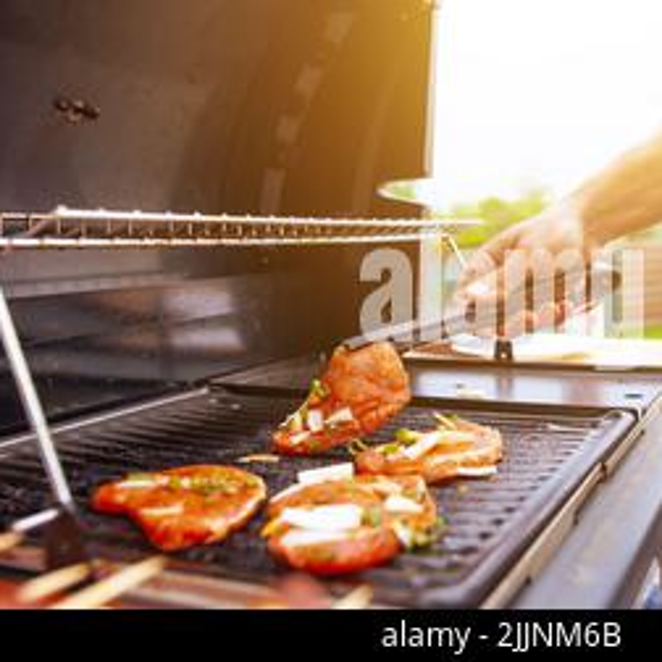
How do the grilled meat at 185,503 and the surface at 116,195 compare, which is closer to the camera?
the grilled meat at 185,503
distance from camera to the surface at 17,177, in meters?
0.958 meters
Depth estimate for the surface at 14,151, please. In meters, please.
0.949 meters
